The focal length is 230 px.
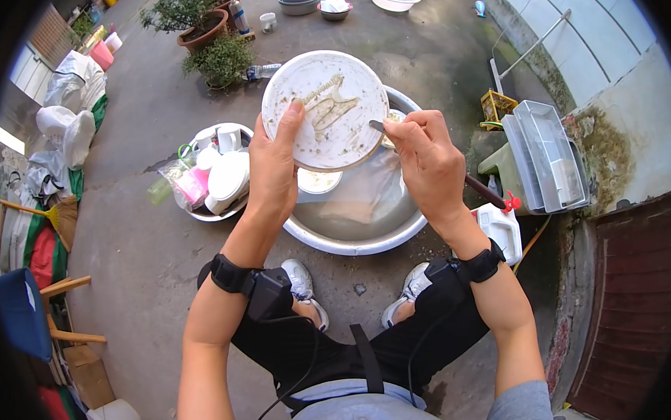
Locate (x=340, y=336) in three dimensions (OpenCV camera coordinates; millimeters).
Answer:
(16, 409, 680)

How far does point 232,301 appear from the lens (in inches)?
9.43

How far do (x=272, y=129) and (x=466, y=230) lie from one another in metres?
0.25

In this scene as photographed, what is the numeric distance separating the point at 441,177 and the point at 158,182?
0.74 meters

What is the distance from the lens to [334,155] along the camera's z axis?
0.26 meters

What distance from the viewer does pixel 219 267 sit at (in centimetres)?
23.0

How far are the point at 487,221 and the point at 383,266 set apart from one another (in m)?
0.35

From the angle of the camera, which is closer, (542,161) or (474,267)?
(474,267)

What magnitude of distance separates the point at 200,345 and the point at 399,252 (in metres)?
0.64

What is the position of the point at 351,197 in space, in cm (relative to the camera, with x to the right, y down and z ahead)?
(4.9, -4.0, 74.3)

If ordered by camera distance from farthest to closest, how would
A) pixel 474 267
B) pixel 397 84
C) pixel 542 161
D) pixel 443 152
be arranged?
pixel 397 84 > pixel 542 161 > pixel 474 267 > pixel 443 152

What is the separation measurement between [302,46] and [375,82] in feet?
3.12

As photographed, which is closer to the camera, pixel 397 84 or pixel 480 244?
pixel 480 244

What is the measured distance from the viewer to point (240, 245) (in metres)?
0.23

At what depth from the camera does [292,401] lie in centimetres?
35.1

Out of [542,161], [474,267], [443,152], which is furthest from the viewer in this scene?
[542,161]

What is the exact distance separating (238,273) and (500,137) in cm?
106.9

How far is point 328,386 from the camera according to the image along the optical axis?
35.4 cm

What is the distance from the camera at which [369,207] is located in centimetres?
72.3

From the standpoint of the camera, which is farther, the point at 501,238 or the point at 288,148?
the point at 501,238

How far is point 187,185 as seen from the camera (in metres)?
0.61

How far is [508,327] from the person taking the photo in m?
0.22

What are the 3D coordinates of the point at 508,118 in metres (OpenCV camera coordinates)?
(0.504, -0.268, 0.505)
